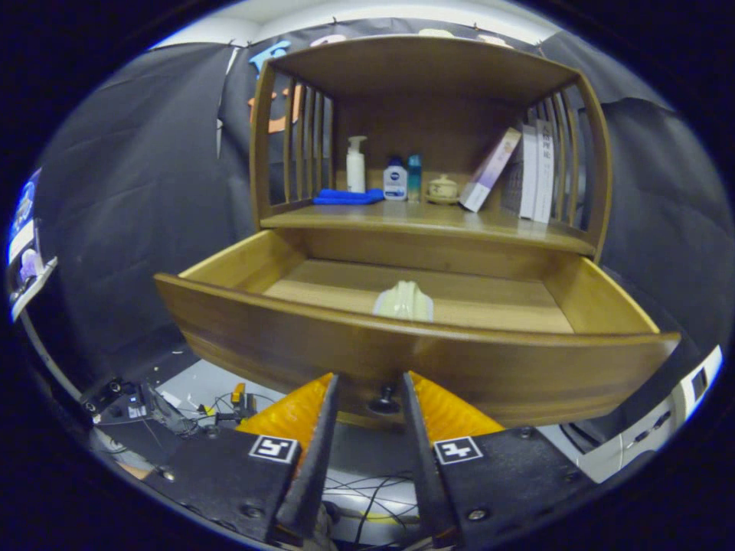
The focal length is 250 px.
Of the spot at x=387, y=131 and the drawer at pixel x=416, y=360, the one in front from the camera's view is the drawer at pixel x=416, y=360.
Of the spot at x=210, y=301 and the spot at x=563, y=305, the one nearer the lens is the spot at x=210, y=301.
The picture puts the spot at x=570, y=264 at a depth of 28 cm.
